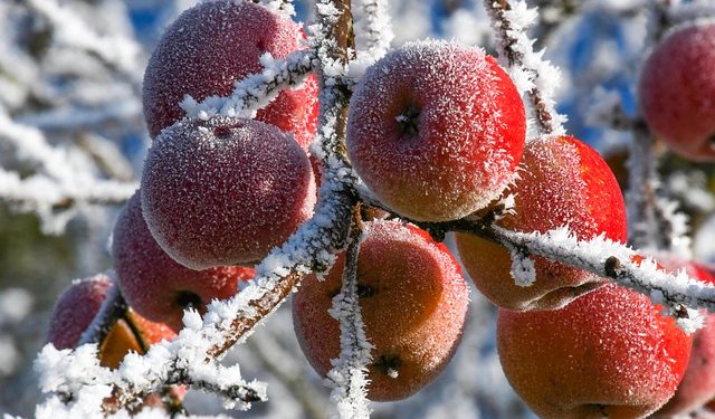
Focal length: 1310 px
> What depth does the camera see the frost-covered twig @ <597, 263> at? A rough figure will do. Use a full sentence.
The frost-covered twig @ <597, 263> appears at a camera distance of 482 mm.
> How long would a straight line from the frost-covered twig @ <597, 263> to pixel <384, 234> be? A rough figure will do. Use a full sentence.
The segment joining the frost-covered twig @ <597, 263> and pixel <384, 234> has a length of 138 mm.
> At what distance from the camera does pixel <384, 234> appear? A rough figure will do. Use a full sentence.
The camera sees pixel <384, 234> at a depth of 597 mm.
> What's the straight distance from pixel <270, 198> over to the red apple @ <435, 131>? A rough figure will do. Use a full sentence.
The straight-line distance between pixel <270, 198> and the red apple @ <435, 131> is 77 mm.
> Find the distance between the red apple @ <435, 131> and the camera. A rough figure will do. Use a full sentence.
The red apple @ <435, 131> sits 504 mm from the camera.
> camera to pixel <208, 137> distance pls
A rough figure will do. Use a full sentence.
The depth of pixel <208, 137> is 533 mm.
> does the camera sit more than 800 mm from pixel <402, 199>
Reply YES or NO.
NO
